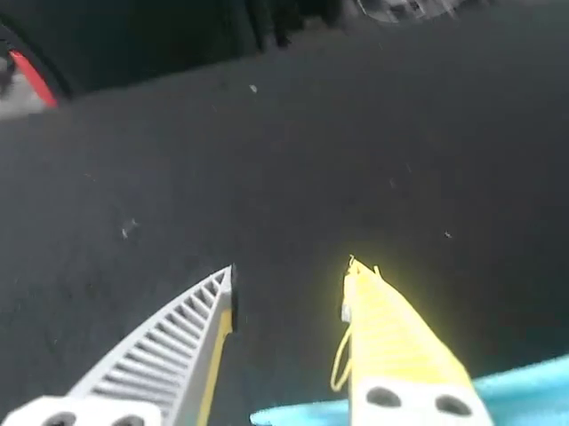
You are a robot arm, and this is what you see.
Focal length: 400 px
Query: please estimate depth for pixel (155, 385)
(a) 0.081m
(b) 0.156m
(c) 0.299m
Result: a
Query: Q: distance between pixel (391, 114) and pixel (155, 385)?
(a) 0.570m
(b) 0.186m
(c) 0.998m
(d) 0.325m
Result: d
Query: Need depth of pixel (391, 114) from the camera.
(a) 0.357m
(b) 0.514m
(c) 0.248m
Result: a
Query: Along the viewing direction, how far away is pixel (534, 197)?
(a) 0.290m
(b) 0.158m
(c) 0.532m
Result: a
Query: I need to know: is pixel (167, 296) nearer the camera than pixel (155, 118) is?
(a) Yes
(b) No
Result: a
